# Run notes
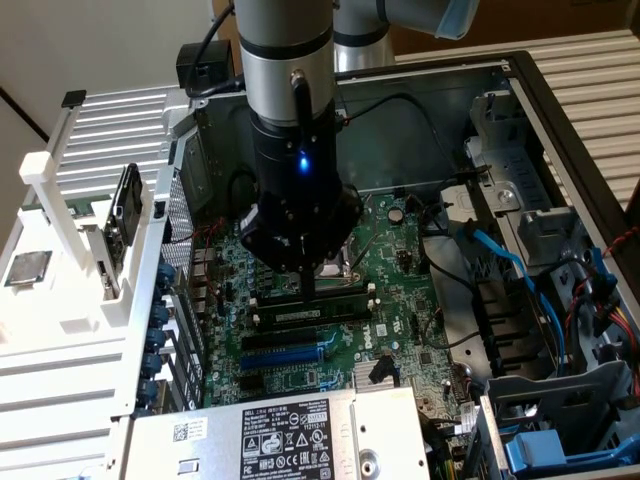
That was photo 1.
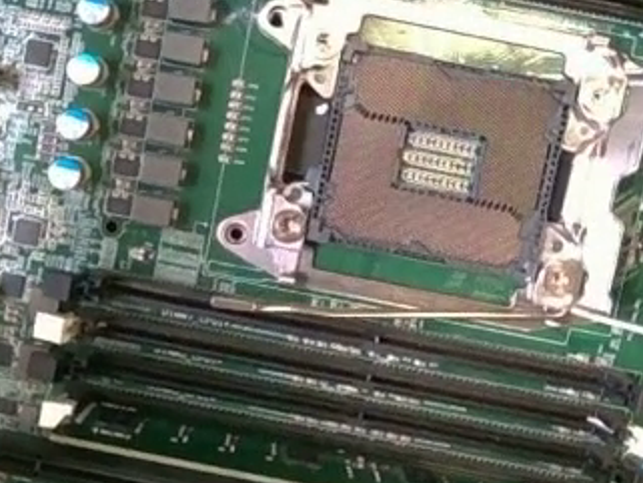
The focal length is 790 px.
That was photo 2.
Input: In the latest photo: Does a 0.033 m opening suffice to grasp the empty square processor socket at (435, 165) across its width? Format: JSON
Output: {"answer": false}
